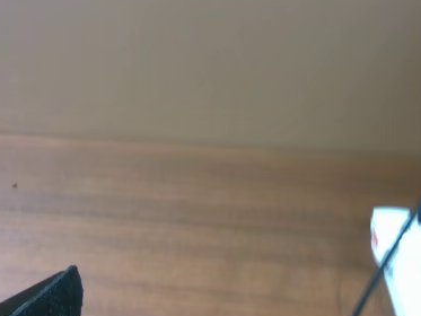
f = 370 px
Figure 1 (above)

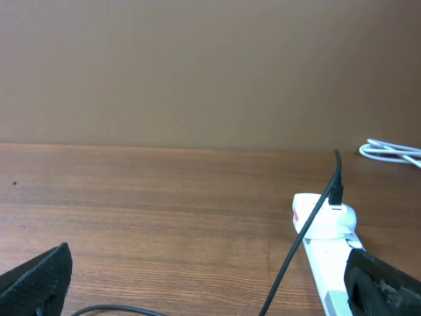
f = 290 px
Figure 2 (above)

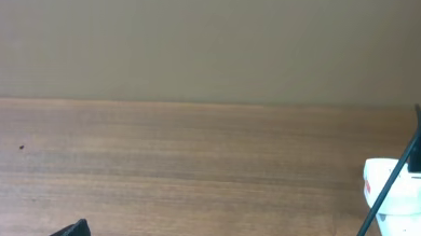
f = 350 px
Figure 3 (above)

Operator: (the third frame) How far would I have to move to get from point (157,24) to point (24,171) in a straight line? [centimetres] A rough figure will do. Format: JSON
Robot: {"estimate_cm": 29}
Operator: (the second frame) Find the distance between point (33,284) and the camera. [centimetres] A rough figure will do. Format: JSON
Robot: {"estimate_cm": 7}
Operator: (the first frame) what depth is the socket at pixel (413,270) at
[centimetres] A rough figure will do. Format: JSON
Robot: {"estimate_cm": 31}
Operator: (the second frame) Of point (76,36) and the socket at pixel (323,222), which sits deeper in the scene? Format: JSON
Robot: {"estimate": "point (76,36)"}
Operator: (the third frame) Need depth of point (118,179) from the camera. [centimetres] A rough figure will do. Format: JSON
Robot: {"estimate_cm": 45}
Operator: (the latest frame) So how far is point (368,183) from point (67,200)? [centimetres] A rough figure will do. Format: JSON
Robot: {"estimate_cm": 34}
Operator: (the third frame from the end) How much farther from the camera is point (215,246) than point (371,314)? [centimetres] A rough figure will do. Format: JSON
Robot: {"estimate_cm": 9}
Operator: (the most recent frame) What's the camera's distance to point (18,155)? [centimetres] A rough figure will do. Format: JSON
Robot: {"estimate_cm": 52}
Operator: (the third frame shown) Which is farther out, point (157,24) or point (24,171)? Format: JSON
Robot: {"estimate": "point (157,24)"}
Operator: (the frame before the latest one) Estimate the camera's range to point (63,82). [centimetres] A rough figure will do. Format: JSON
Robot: {"estimate_cm": 59}
